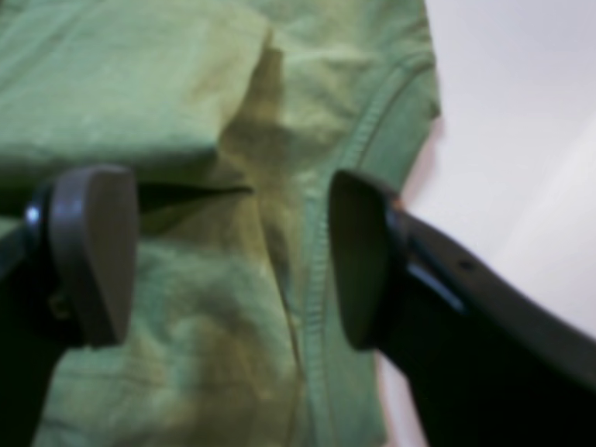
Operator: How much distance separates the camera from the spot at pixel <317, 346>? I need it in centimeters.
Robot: 16.3 cm.
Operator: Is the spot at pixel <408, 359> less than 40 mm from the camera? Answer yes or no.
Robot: No.
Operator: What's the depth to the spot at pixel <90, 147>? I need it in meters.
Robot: 0.119 m.
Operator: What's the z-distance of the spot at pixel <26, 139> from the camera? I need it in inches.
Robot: 4.8 in.
